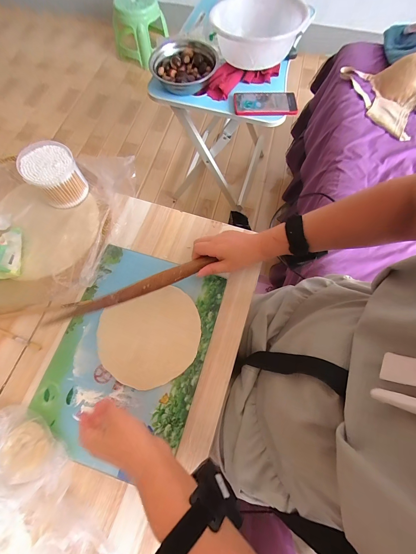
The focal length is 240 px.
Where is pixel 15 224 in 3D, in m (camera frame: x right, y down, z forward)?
(-0.376, -0.104, 0.463)

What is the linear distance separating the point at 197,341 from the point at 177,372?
5.9 cm

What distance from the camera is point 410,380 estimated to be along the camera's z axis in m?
0.192

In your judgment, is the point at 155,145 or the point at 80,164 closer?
the point at 80,164

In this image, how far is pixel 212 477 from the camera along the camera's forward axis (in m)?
0.288

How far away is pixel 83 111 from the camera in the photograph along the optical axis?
50.30 inches

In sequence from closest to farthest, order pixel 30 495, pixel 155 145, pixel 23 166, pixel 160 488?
pixel 160 488, pixel 30 495, pixel 23 166, pixel 155 145

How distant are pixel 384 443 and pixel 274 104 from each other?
73.3 cm

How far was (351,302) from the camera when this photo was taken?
356 millimetres

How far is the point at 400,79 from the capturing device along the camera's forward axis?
2.142ft

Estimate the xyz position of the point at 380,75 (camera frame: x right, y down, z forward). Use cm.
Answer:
(48.9, -57.1, 67.2)

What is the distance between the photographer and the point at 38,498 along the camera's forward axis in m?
0.321

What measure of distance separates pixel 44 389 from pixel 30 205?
35.4 cm

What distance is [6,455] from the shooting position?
0.327 metres

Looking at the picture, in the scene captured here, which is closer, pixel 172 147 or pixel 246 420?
pixel 246 420

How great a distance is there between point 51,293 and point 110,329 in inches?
4.83

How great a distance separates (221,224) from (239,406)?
0.337 m

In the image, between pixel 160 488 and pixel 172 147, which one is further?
pixel 172 147

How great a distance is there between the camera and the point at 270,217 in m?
1.297

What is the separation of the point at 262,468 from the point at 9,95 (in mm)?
2256

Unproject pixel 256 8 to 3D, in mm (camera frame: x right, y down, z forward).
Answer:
(130, -725, 640)

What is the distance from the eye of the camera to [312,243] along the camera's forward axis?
35.5cm

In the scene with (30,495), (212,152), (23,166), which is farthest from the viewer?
(212,152)
